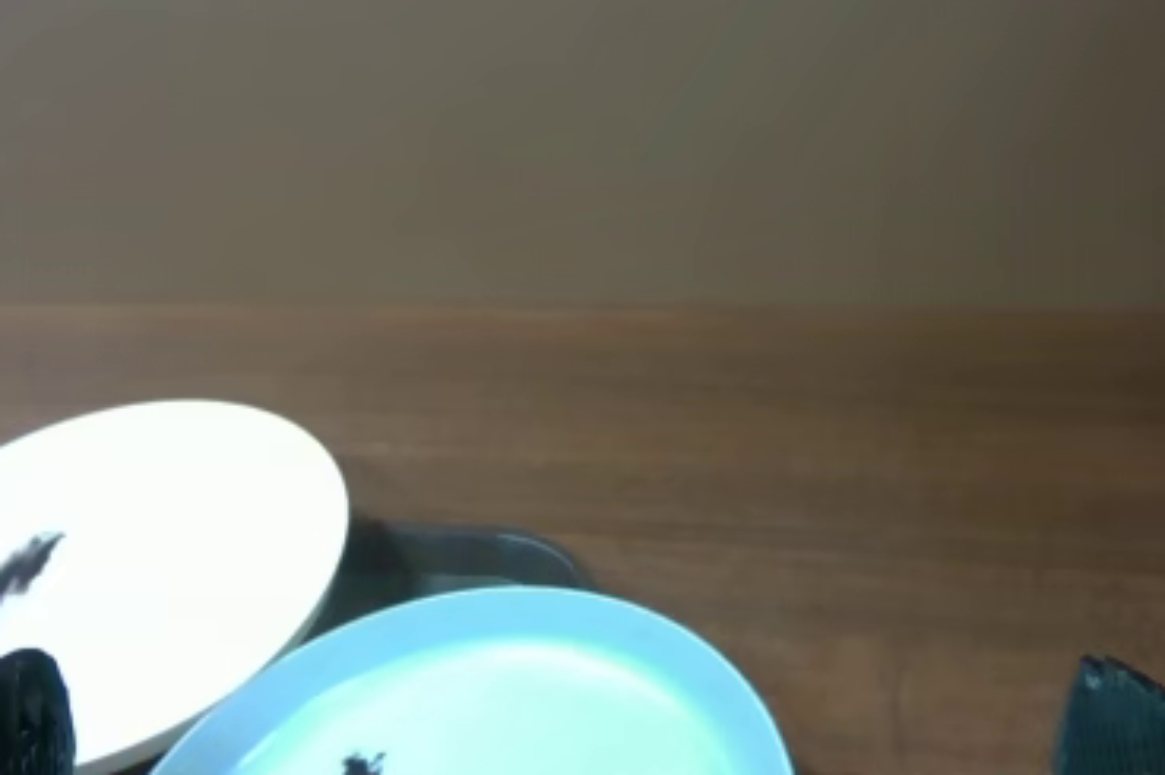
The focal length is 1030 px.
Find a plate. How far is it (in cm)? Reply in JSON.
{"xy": [504, 729], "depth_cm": 31.4}
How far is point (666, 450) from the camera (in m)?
0.479
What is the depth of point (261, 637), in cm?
34.7
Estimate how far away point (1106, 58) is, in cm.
52.2
